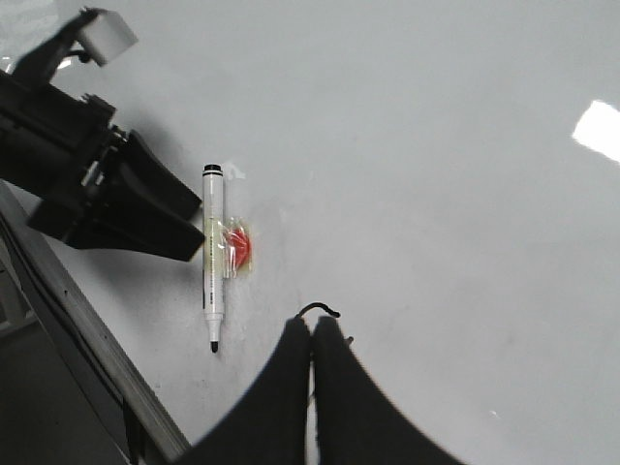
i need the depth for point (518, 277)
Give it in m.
Roughly 0.288 metres from the viewpoint.
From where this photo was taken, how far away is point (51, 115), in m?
Approximately 0.266 metres.
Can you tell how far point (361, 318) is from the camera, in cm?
32.0 centimetres or so.
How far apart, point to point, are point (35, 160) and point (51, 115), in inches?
Approximately 1.0 inches.
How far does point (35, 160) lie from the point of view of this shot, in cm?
The depth is 26.2 centimetres.
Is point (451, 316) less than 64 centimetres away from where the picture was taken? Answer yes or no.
Yes
